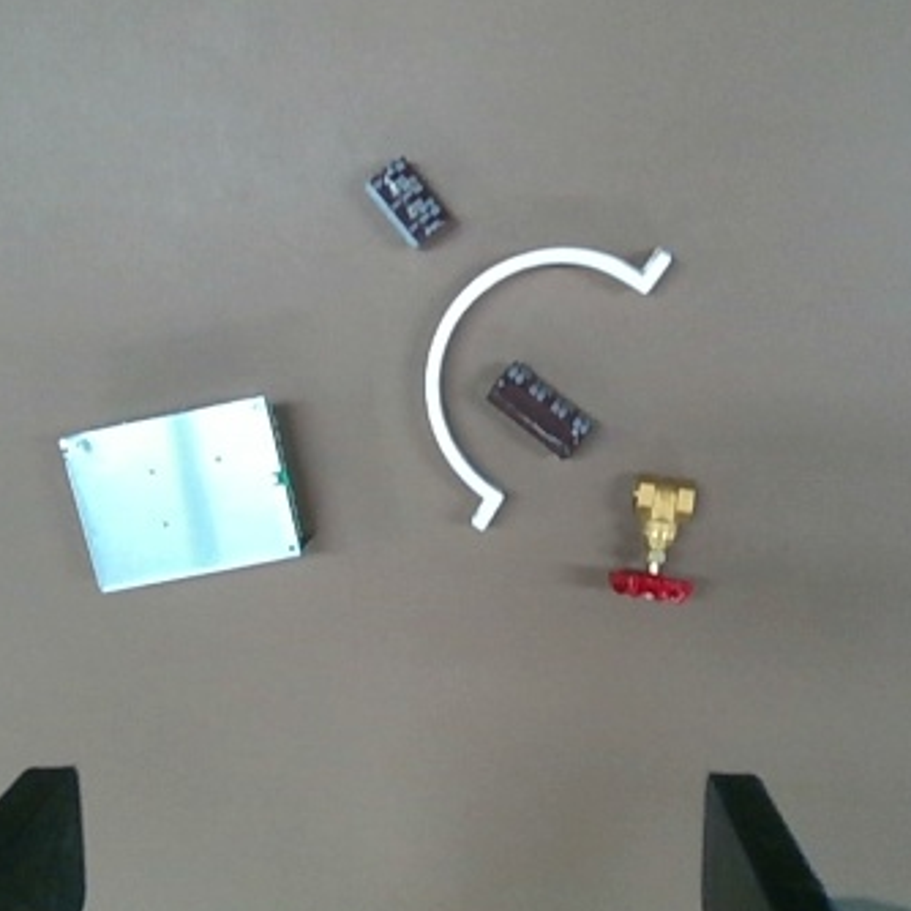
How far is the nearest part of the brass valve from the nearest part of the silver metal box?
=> ~20.0 centimetres
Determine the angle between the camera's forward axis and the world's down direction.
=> ~11°
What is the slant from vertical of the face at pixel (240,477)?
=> ~90°
